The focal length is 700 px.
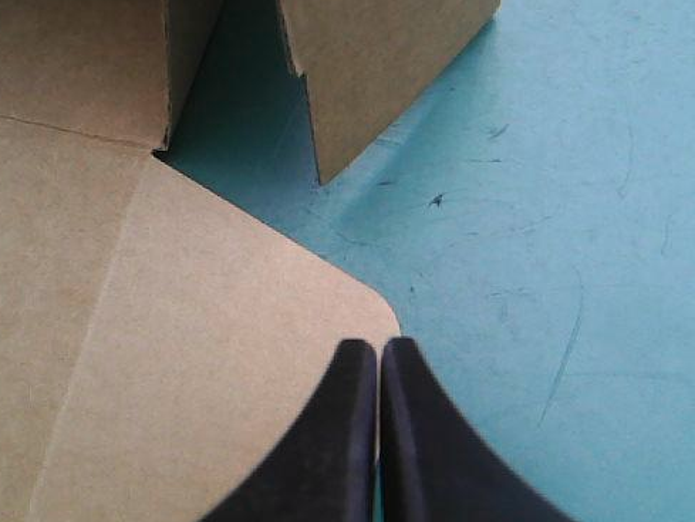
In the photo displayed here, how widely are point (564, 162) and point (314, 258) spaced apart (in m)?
0.09

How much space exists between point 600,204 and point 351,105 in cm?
9.4

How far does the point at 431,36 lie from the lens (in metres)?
0.21

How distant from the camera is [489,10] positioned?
0.25m

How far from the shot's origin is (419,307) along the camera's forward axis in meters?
0.23

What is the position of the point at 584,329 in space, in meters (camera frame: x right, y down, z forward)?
(0.076, 0.022, 0.226)

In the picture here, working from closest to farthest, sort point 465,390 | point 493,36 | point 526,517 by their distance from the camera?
point 526,517 → point 465,390 → point 493,36

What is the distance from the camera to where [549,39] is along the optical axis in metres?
0.25

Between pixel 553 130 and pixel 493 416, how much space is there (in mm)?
99

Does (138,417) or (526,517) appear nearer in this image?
(526,517)

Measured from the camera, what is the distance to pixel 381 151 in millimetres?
243

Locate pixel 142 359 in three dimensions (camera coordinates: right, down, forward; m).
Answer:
(-0.066, 0.031, 0.233)

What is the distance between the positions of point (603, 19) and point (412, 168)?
90 millimetres

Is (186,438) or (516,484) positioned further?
(186,438)

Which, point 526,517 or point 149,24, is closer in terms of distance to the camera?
point 526,517

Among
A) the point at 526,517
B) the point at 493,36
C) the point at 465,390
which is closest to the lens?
the point at 526,517

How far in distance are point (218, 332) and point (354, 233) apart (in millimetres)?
55

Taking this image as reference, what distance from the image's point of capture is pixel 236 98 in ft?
0.82

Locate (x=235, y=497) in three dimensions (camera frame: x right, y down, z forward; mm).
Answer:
(-12, 25, 76)

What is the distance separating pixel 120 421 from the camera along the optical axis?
22.9 centimetres

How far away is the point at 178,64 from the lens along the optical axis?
0.23 meters

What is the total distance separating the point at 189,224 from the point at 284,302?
0.141 ft

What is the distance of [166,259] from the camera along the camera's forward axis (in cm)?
23.9
